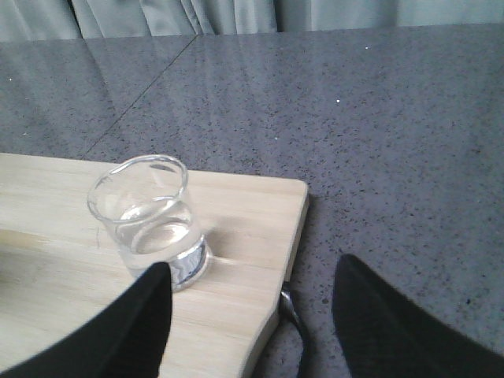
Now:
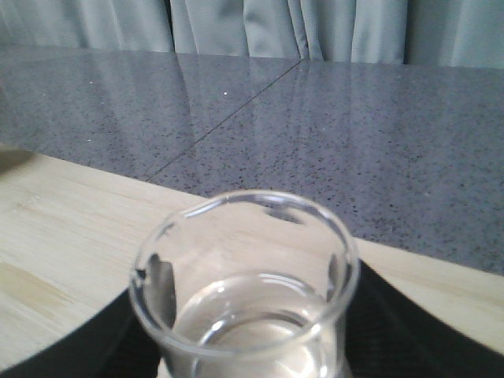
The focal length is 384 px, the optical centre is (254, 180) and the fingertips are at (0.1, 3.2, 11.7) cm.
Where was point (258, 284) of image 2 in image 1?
[153, 203]
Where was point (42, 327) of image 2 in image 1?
[36, 256]
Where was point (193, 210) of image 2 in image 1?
[115, 169]
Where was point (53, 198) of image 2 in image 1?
[14, 182]
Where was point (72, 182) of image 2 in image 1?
[24, 169]
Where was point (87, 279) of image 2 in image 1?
[56, 227]
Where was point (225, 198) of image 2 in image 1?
[131, 161]
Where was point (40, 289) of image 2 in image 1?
[27, 238]
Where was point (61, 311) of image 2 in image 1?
[45, 246]
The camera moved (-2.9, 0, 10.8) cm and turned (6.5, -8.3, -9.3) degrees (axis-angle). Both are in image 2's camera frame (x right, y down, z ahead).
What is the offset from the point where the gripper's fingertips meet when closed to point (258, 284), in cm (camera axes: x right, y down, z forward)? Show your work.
Same point in image 1: (153, 203)
Lens distortion: small
Without the rotation = (153, 203) rotated by (-6.5, 8.3, 9.3) degrees = (204, 234)
Parallax in x = 204 - 258 = -54 px
Pixels from centre = 204 - 254 = -50 px
Depth = (focal length * move right - pixels from centre * move ahead) / parallax = (384 * (-2.9) - (-50) * 10.8) / (-54) = (-1113.6 - (-540)) / (-54) = -573.6 / (-54) = 10.6 cm
Right of the camera = (x - centre x) * depth / focal length = (258 - 254) * 10.6 / 384 = 0.1 cm
Down from the camera = (y - centre y) * depth / focal length = (284 - 180) * 10.6 / 384 = 2.9 cm
Offset = (right, down, depth) - fingertips = (0.1, 2.9, 10.6) - (0.1, 3.2, 11.7) = (0.0, -0.3, -1.1) cm
Between the fingers? yes
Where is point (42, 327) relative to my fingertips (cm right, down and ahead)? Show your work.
Same point in image 1: (36, 256)
Lens distortion: small
Without the rotation = (36, 256) rotated by (-6.5, 8.3, 9.3) degrees = (88, 265)
Parallax in y = 265 - 327 = -62 px
Pixels from centre = 265 - 180 = 85 px
Depth = (focal length * move down - pixels from centre * move ahead) / parallax = (384 * 0 - 85 * 10.8) / (-62) = (0 - 918) / (-62) = -918 / (-62) = 14.8 cm
Right of the camera = (x - centre x) * depth / focal length = (42 - 254) * 14.8 / 384 = -8.2 cm
Down from the camera = (y - centre y) * depth / focal length = (327 - 180) * 14.8 / 384 = 5.7 cm
Offset = (right, down, depth) - fingertips = (-8.2, 5.7, 14.8) - (0.1, 3.2, 11.7) = (-8.3, 2.5, 3.1) cm
Between the fingers? no
